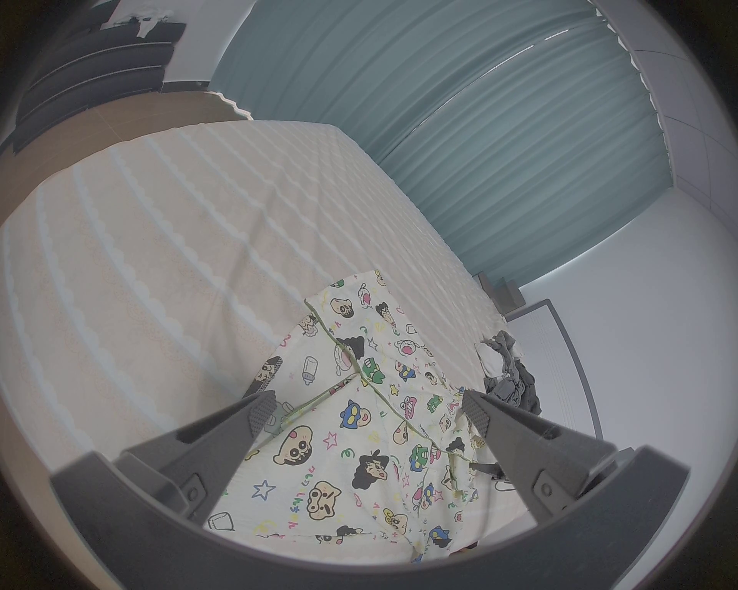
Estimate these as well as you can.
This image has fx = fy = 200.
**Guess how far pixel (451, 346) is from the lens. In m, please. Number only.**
0.580

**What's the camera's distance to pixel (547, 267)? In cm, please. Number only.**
145.5

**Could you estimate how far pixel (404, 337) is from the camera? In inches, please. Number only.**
16.9

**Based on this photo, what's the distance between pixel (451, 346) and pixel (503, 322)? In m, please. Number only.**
0.865

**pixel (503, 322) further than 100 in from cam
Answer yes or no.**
No.

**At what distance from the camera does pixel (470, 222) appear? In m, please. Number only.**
1.384

